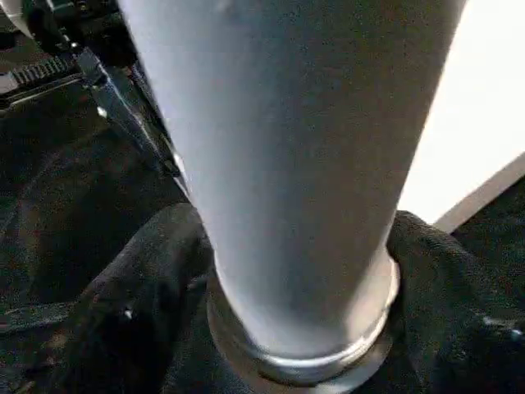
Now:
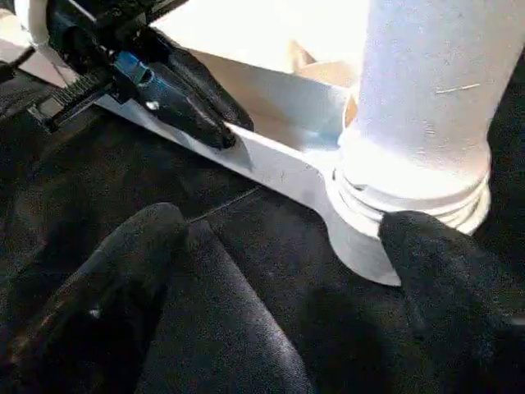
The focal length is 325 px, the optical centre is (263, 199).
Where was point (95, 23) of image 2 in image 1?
moved
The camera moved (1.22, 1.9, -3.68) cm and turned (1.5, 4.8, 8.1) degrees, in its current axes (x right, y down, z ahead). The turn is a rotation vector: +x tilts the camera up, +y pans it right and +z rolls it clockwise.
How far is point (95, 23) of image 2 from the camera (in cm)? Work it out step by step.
Same point in image 1: it moved, so can't triangulate
Depth by eye ≈ 17.3 cm
